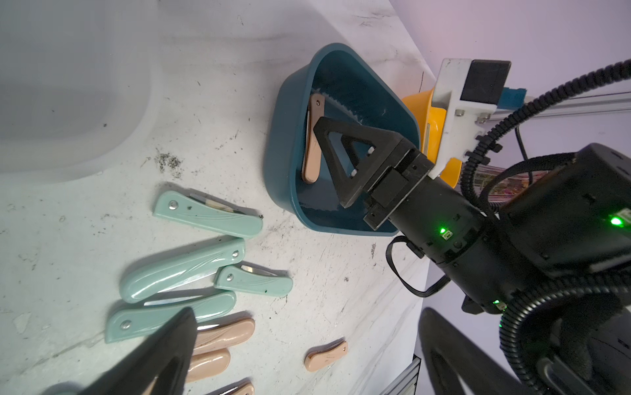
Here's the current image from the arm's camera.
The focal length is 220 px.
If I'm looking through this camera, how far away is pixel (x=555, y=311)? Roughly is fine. 14 cm.
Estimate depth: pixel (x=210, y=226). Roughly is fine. 20 cm.
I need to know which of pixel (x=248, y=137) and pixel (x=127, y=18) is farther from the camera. Pixel (x=248, y=137).
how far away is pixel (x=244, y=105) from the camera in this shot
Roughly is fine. 21 cm.
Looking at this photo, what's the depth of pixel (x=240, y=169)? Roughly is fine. 22 cm.
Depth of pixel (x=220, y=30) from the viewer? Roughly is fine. 19 cm.
